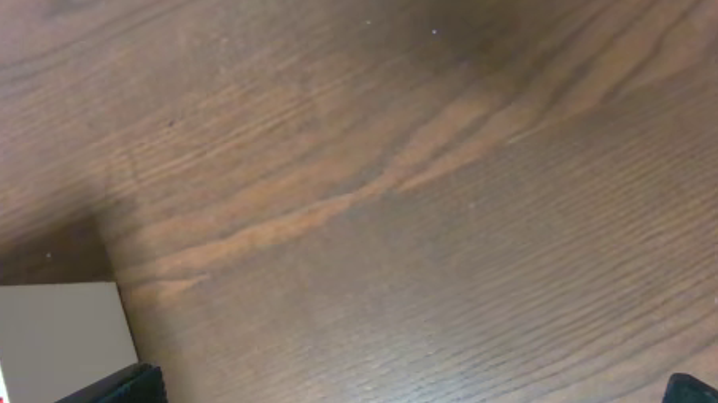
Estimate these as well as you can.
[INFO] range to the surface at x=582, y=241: 30 centimeters
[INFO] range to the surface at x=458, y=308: 32 centimeters
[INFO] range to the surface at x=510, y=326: 31 centimeters
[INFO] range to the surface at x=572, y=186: 31 centimeters
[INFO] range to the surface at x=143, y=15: 40 centimeters
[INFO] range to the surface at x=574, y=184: 31 centimeters
